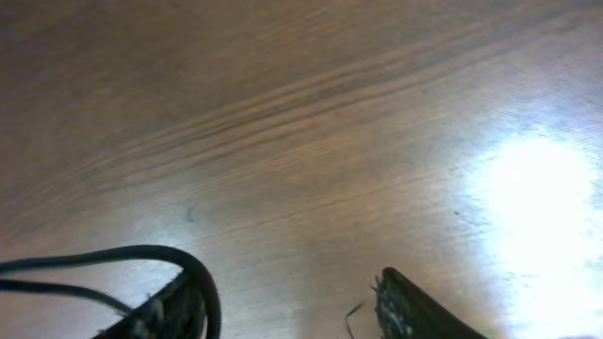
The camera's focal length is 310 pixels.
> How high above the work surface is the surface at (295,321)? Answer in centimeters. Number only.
0.0
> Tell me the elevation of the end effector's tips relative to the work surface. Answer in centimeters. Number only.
15.4
